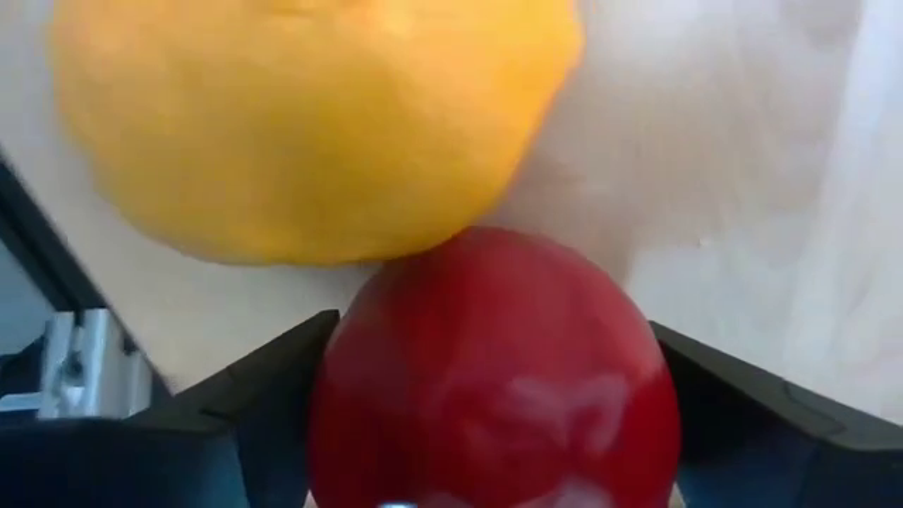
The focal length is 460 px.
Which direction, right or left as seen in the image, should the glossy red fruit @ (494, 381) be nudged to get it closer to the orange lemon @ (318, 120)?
Left.
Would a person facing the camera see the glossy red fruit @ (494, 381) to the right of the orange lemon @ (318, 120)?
No.
